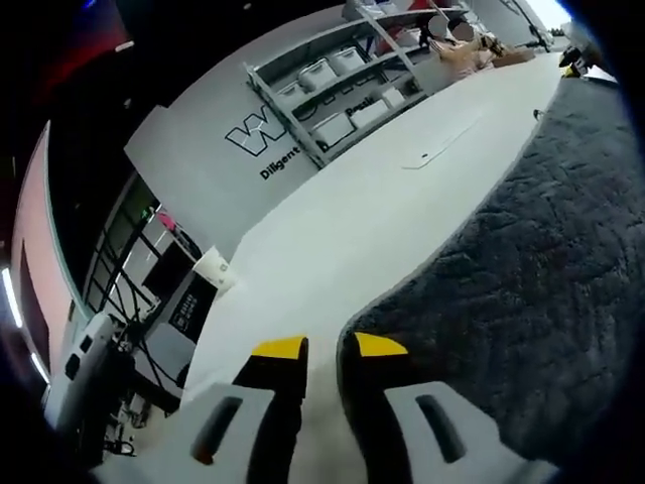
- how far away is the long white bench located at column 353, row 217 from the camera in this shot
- Around 10.6 inches.
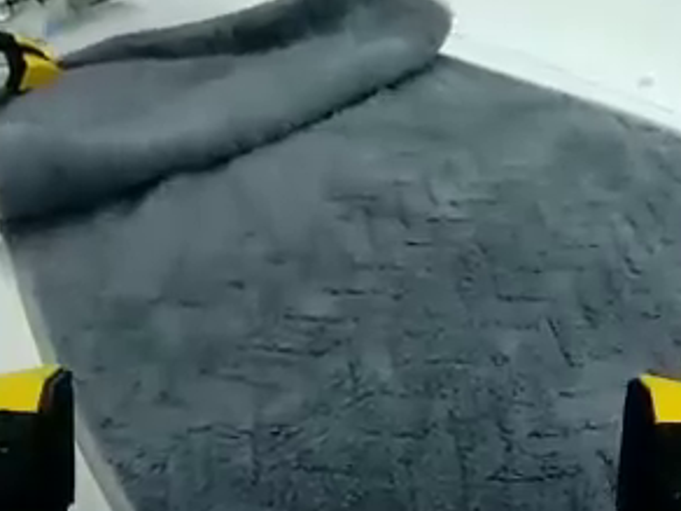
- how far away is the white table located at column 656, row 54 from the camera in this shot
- Around 14.1 inches.
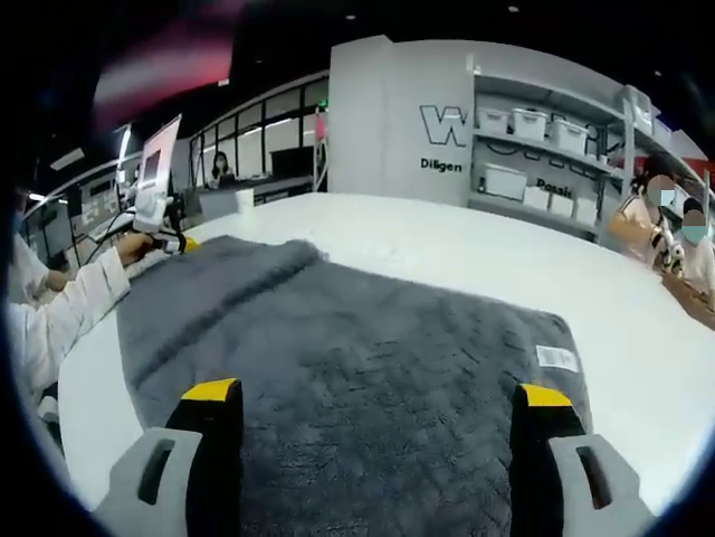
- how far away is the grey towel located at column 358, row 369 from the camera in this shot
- Around 7.3 inches.
